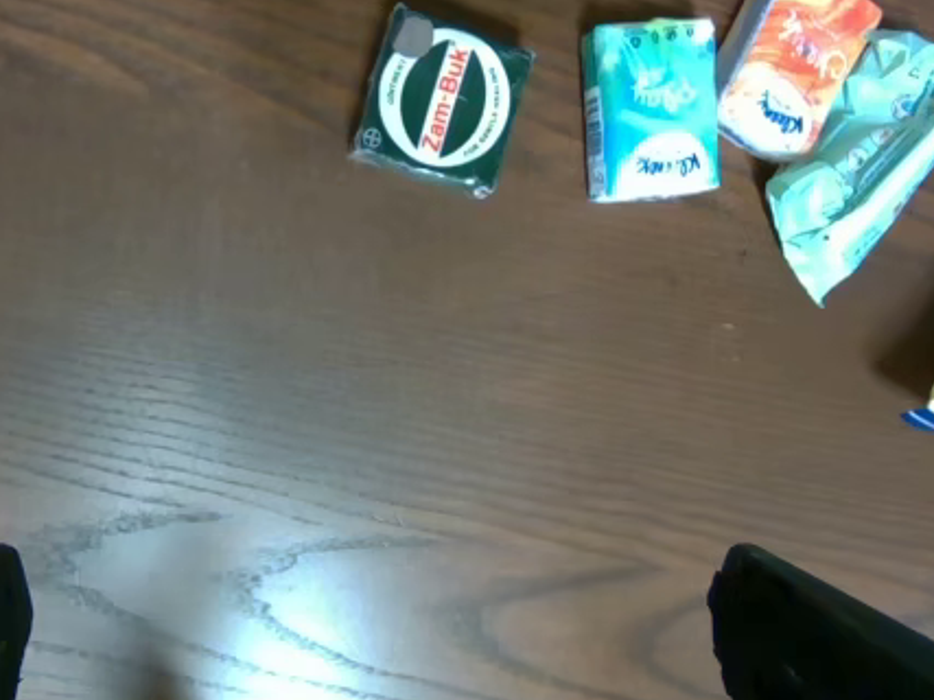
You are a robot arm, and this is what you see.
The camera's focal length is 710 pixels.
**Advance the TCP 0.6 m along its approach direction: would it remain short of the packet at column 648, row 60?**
nope

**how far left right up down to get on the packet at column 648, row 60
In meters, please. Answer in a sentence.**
Depth aside, aligning with the packet at column 648, row 60 needs a move of 0.120 m right and 0.046 m up.

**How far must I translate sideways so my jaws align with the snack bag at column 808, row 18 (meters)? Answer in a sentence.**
Compared with the fingertips, the snack bag at column 808, row 18 sits off to the side by 0.192 m right.

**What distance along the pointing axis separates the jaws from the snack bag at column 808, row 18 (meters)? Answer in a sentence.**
Looking down the gripper's axis, the fingertips are behind the snack bag at column 808, row 18 by 0.262 m.

